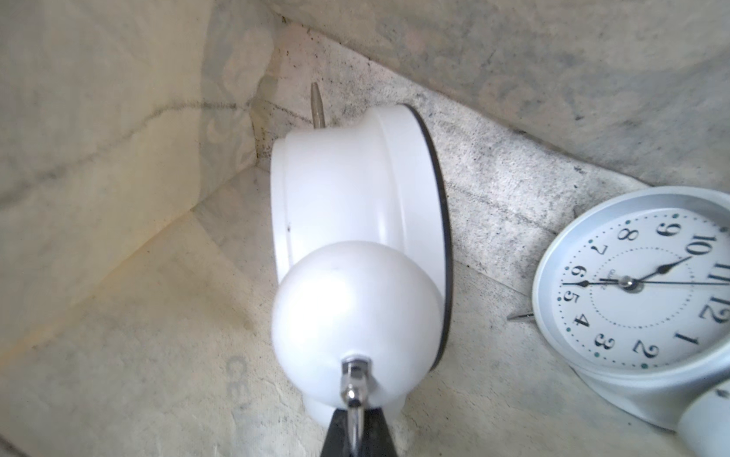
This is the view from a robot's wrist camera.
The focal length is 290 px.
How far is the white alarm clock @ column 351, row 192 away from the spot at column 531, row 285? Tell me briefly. Straight line: 195 mm.
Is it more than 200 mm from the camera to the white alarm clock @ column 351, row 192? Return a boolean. false
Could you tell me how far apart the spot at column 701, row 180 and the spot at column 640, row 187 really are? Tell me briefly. Looks like 27 mm.
